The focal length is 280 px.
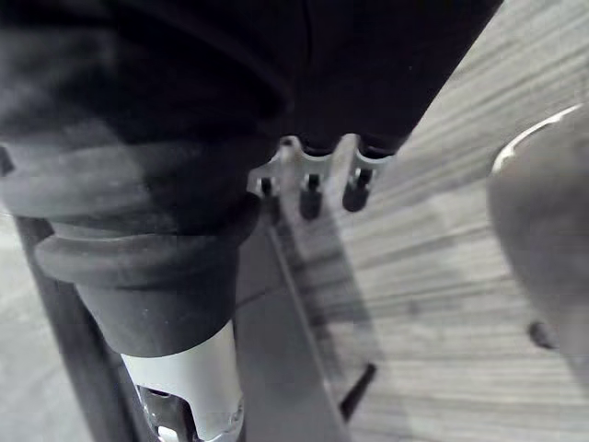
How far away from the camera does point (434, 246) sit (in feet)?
1.882

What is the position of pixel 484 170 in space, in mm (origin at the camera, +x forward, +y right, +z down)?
(492, 347, -108)

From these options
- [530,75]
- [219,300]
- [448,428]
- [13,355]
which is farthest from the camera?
[448,428]

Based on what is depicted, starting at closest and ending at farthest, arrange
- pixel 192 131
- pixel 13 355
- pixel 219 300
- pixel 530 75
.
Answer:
pixel 192 131
pixel 219 300
pixel 13 355
pixel 530 75

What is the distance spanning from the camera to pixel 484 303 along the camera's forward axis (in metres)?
0.542

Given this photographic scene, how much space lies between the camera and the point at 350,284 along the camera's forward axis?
0.722 m

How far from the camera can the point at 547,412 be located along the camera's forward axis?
51.6cm

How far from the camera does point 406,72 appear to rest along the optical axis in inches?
2.72

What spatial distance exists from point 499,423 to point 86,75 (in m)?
0.828

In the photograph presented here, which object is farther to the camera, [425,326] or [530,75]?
[425,326]

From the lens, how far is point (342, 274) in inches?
28.75

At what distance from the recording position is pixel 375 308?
0.692 meters

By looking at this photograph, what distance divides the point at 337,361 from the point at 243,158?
86.1 centimetres

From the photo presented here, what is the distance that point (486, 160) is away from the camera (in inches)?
19.20

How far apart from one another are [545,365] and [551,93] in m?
0.467

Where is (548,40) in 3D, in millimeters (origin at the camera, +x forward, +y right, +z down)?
(403, 389, -285)

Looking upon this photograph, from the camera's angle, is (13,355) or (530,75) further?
(530,75)

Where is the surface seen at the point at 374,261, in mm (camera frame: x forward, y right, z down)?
(666, 206, 69)

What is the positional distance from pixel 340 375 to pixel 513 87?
2.536 ft

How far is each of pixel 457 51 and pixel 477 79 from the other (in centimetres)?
53.4

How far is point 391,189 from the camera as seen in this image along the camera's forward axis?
23.71 inches

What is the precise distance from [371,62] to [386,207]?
588 millimetres

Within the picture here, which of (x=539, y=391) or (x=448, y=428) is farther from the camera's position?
(x=448, y=428)
